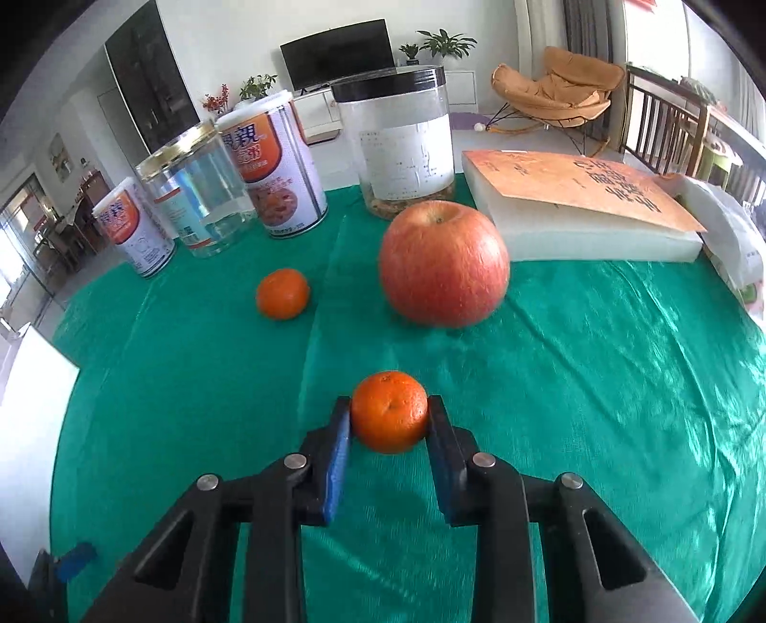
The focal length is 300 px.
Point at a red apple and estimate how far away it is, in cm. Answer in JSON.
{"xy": [443, 260], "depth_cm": 12.1}
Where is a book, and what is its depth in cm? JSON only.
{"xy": [554, 187], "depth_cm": 16.2}
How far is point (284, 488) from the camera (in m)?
0.064
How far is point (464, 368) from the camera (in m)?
0.142
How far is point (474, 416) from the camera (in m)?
0.127
